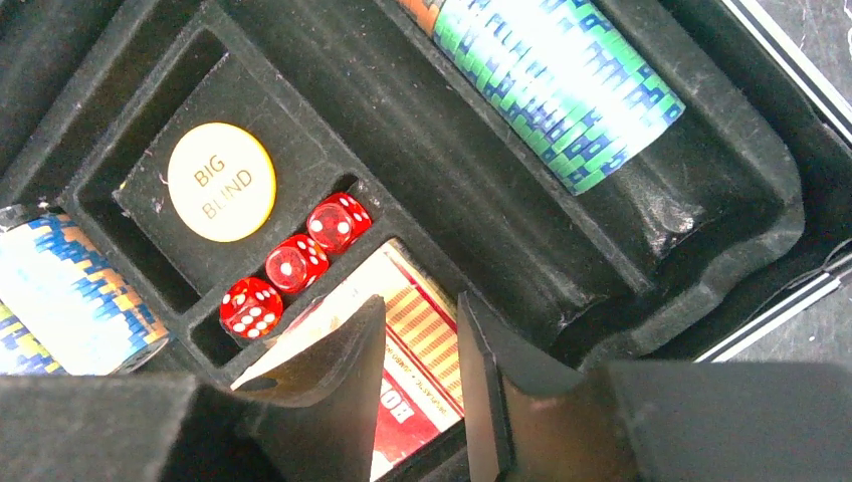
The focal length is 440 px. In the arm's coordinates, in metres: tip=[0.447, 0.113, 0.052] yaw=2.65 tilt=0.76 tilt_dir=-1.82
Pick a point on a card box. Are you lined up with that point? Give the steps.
Card box: at (412, 336)
Going straight down, the gripper lands at: (422, 299)
Error right in the image ≈ -0.003 m
Error up in the image ≈ -0.014 m
Image right, in the arm's axes = (cos(yaw), sin(yaw)) = (cos(2.65), sin(2.65)) = (-0.882, 0.472)
Image up, in the arm's axes = (-sin(yaw), cos(yaw)) = (-0.472, -0.882)
Move = error right × image right + error up × image up = -0.003 × (-0.882, 0.472) + (-0.014) × (-0.472, -0.882) = (0.009, 0.011) m
Goal = tip + move = (0.447, 0.113) + (0.009, 0.011) = (0.456, 0.124) m
Distance to move = √(0.009² + 0.011²) = 0.014 m
Lined up (within 0.02 m)? 0.014 < 0.02, so yes
